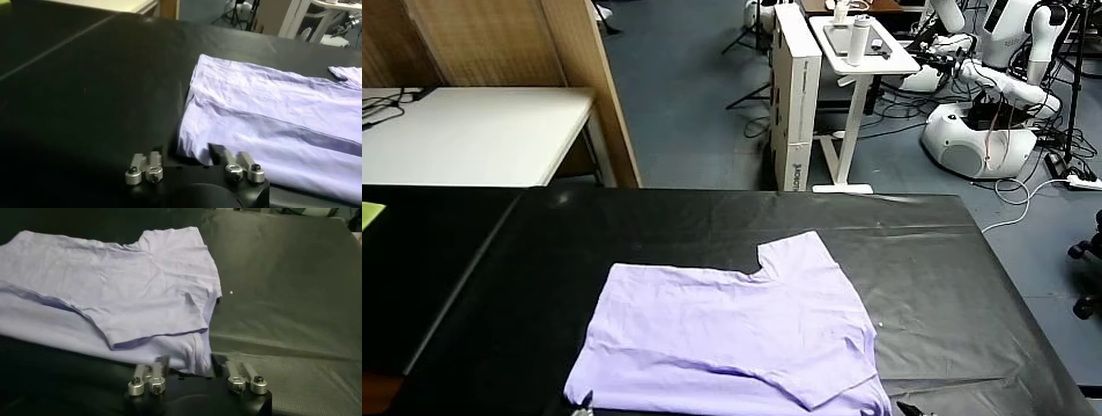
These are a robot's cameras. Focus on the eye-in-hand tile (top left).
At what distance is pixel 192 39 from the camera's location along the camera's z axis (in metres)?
0.540

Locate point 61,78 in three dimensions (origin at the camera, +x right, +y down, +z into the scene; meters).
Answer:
(-0.221, -0.049, 0.339)

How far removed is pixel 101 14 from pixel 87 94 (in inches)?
17.53

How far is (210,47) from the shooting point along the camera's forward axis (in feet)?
1.663

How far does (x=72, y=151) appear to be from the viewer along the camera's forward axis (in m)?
0.229

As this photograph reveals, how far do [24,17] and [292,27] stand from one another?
4.562 ft

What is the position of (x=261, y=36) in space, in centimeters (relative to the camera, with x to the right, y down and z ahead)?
(26.3, -22.3, 60.4)

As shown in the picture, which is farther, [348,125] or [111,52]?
[111,52]

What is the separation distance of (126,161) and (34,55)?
34.5 cm

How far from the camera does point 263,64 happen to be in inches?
18.13

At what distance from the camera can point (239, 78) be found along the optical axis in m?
0.387

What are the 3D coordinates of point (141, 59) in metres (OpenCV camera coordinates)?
(-0.090, -0.104, 0.422)

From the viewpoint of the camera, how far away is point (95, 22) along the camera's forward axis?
1.864 ft

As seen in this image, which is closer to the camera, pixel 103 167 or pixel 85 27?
pixel 103 167

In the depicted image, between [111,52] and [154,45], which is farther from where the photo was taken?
[154,45]

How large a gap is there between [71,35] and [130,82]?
0.275 metres

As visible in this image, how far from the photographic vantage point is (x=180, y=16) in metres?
3.418

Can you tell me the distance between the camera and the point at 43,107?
0.919 feet

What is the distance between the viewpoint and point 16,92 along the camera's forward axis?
0.300 m

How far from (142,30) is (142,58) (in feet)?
0.556

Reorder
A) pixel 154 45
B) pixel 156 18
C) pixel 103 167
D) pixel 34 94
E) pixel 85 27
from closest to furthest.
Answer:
pixel 103 167
pixel 34 94
pixel 154 45
pixel 85 27
pixel 156 18

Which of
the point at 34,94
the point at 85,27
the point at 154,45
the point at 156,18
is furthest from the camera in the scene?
the point at 156,18

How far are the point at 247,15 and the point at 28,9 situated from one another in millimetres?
3555
